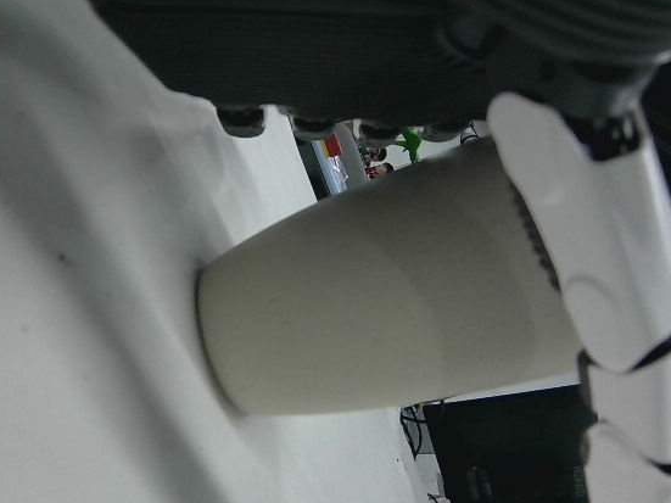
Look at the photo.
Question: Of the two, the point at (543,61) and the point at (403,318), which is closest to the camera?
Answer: point at (543,61)

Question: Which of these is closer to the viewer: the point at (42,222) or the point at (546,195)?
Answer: point at (546,195)

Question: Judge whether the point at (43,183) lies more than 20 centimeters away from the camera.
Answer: no

